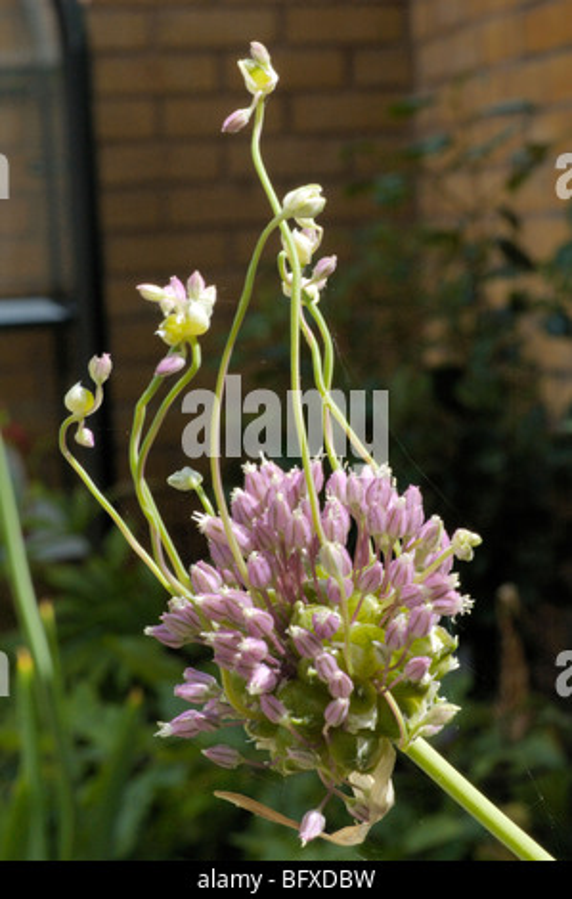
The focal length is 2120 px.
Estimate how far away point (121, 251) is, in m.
3.162
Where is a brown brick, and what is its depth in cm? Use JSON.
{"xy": [155, 75], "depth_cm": 322.1}
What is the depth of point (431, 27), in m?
3.075
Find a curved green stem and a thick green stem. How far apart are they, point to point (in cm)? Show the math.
Curved green stem: at (295, 326), depth ≈ 46.6 cm
Thick green stem: at (475, 802), depth ≈ 47.8 cm
Difference in the image plane ≈ 11.4 cm
Depth difference = 47.8 − 46.6 = 1.2 cm
Total distance = √(difference in the image plane² + depth difference²) = √(11.4² + 1.2²) = 11.5 cm
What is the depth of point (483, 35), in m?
2.892
